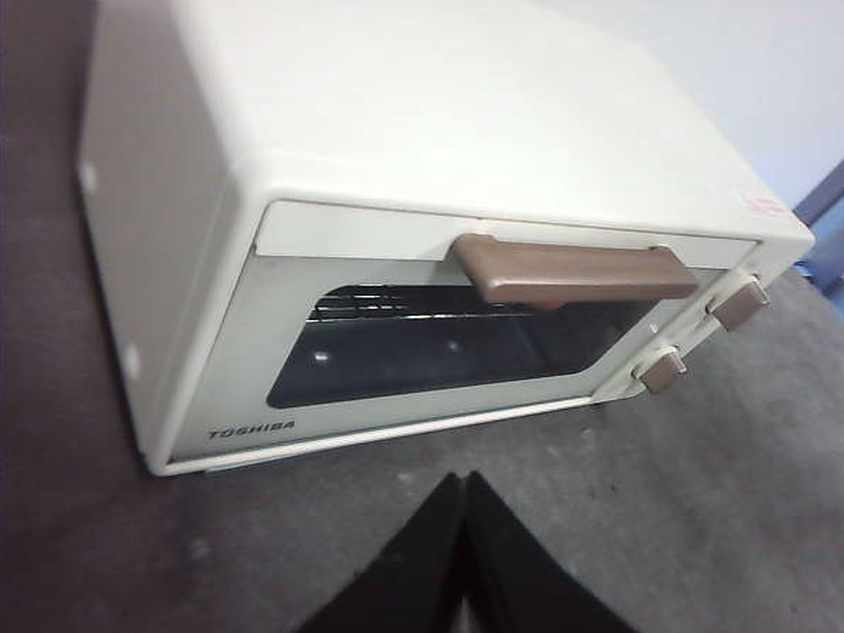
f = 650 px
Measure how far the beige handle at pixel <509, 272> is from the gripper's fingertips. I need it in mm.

126 millimeters

